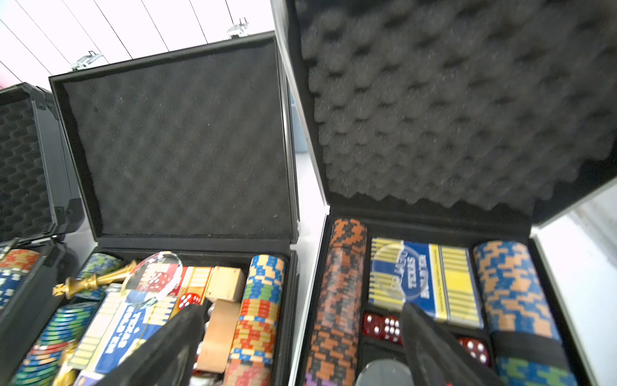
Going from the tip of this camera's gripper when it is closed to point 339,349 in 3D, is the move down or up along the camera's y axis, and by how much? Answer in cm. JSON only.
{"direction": "down", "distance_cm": 6.8}

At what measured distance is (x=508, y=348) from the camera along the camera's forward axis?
15.8 centimetres

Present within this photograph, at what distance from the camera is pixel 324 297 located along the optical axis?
20.3cm

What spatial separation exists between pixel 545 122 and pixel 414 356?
149 millimetres

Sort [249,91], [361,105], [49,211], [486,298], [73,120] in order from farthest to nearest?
[49,211] → [73,120] → [249,91] → [486,298] → [361,105]

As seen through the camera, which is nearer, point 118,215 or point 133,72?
point 133,72

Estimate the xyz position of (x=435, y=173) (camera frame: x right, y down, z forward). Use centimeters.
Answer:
(11.3, -1.5, 18.1)

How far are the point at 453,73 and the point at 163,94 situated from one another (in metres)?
0.285

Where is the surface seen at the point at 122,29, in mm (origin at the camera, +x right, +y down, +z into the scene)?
(-315, -268, 380)

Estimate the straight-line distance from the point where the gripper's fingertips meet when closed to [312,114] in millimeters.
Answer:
129

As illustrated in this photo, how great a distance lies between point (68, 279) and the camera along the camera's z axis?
0.249 metres

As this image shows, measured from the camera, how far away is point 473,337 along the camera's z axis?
7.00 inches

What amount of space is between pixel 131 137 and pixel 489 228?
1.354 ft

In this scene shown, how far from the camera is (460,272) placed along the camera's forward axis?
20.4 centimetres

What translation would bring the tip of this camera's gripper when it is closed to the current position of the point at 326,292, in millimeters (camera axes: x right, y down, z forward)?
(23, 38, 109)

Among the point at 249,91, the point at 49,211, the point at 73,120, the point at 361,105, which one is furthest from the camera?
the point at 49,211

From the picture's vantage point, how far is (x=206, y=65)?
0.238m

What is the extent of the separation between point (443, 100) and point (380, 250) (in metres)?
0.146

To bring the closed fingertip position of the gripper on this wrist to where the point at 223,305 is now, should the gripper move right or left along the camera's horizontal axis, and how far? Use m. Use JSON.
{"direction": "left", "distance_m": 0.079}

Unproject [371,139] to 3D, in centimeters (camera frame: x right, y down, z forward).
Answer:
(5.6, -3.9, 17.1)

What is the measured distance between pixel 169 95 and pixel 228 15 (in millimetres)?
211

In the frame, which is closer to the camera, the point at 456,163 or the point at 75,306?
the point at 456,163

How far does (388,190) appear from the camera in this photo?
21.3 centimetres

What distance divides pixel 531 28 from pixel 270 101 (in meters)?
0.192

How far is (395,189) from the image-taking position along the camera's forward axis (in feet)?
0.685

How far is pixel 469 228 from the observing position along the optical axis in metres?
0.214
